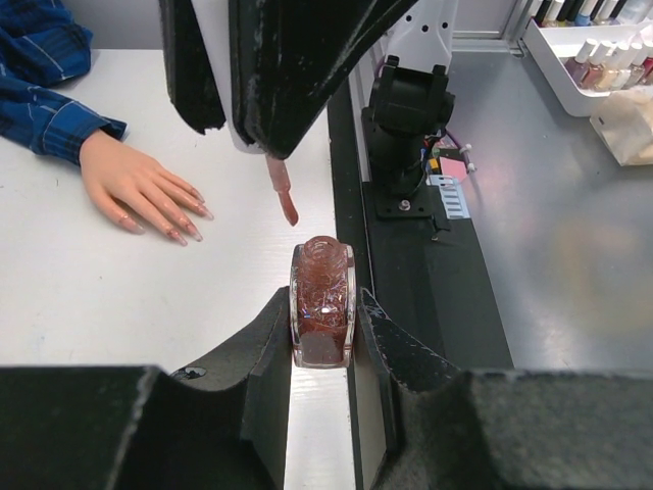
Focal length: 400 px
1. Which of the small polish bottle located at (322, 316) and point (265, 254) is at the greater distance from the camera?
point (265, 254)
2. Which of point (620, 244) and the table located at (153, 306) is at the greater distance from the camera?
point (620, 244)
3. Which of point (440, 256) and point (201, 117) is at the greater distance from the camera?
point (440, 256)
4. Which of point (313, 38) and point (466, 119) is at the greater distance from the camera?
point (466, 119)
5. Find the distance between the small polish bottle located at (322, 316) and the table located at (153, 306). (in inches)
13.6
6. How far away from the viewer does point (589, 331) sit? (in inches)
16.5
